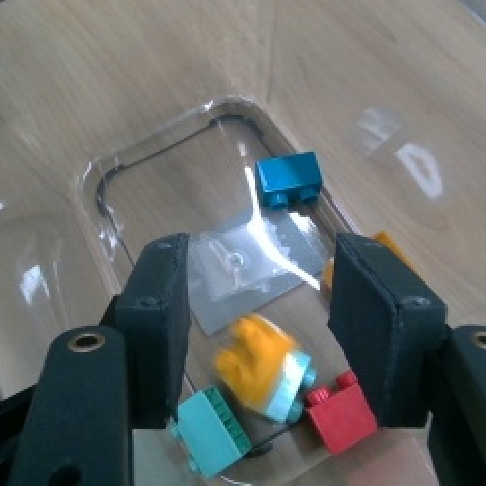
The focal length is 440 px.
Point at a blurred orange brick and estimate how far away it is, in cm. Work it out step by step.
Position in the image: (254, 367)
Edge pixels: (245, 408), (285, 333)
Size in pixels = sqrt((285 - 245)^2 + (408 - 333)^2) = 85 px
True size ≈ 3.7 cm
Distance = focal length * true size / size in pixels = 440 * 3.7 / 85 = 19.2 cm
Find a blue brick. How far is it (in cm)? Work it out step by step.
Position in the image: (290, 179)
Edge pixels: (258, 186), (321, 175)
Size in pixels = sqrt((321 - 258)^2 + (186 - 175)^2) = 64 px
True size ≈ 3.3 cm
Distance = focal length * true size / size in pixels = 440 * 3.3 / 64 = 22.7 cm
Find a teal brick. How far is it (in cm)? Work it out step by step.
Position in the image: (213, 430)
Edge pixels: (187, 444), (236, 415)
Size in pixels = sqrt((236 - 187)^2 + (444 - 415)^2) = 57 px
True size ≈ 2.4 cm
Distance = focal length * true size / size in pixels = 440 * 2.4 / 57 = 18.5 cm
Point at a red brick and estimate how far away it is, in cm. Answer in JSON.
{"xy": [339, 406], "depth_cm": 17.2}
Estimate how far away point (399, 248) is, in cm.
22.9
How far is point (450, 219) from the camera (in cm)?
23.3
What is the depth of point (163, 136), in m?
0.264
